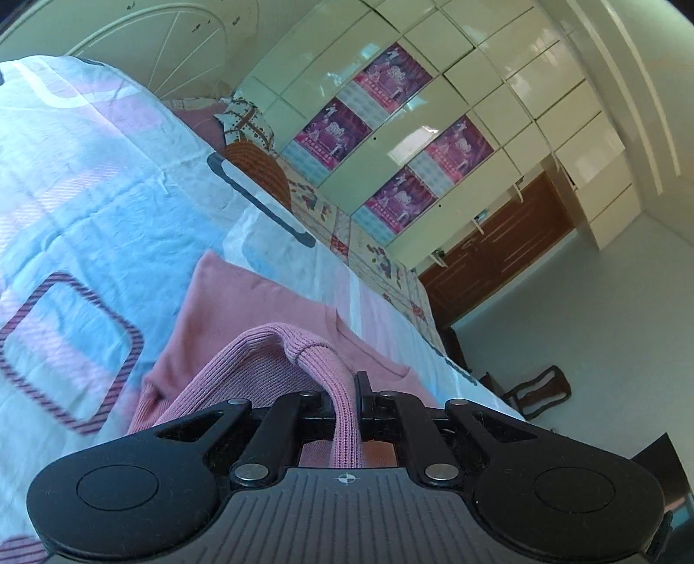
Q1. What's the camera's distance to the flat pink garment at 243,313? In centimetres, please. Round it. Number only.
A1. 32

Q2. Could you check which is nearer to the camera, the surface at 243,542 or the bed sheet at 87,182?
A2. surface at 243,542

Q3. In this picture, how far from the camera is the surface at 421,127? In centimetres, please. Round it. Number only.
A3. 211

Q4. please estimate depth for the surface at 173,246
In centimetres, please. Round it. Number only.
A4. 30

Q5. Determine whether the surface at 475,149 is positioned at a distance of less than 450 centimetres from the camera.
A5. Yes

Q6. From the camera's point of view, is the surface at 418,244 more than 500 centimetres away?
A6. No

